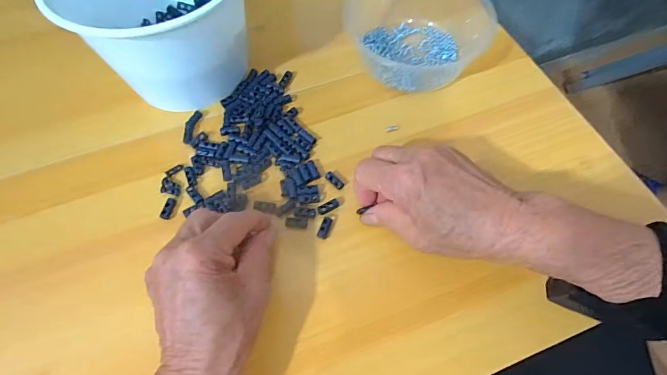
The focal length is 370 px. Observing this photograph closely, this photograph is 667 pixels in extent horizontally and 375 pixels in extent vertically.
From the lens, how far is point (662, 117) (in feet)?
2.978

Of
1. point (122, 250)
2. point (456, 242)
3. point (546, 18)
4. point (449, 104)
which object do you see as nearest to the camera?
point (456, 242)

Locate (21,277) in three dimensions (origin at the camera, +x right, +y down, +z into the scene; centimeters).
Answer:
(-23.7, 6.8, 28.4)

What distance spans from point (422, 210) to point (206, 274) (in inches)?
5.53

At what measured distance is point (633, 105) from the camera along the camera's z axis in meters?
0.967

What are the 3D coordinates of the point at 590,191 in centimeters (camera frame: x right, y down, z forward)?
(22.0, 0.4, 31.7)

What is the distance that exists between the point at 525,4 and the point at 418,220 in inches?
31.69

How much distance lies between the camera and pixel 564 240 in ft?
0.697

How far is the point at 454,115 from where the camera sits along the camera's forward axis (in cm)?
38.2

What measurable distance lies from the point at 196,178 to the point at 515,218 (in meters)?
0.256

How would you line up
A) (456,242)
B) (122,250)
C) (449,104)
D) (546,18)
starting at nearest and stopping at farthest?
(456,242), (122,250), (449,104), (546,18)

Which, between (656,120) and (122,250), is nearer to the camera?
(122,250)

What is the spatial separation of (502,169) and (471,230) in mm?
123

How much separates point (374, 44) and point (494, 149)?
165 mm

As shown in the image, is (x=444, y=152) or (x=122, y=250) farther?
(x=122, y=250)

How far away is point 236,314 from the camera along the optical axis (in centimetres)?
22.6

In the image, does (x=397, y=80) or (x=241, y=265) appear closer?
(x=241, y=265)

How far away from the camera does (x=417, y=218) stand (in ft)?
0.814

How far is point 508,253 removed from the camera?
0.227m

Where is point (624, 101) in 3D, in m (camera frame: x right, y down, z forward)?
(0.772, -0.229, 0.977)

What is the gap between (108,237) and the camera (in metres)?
0.331

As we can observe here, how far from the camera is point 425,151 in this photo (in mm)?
256

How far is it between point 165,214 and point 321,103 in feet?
0.585
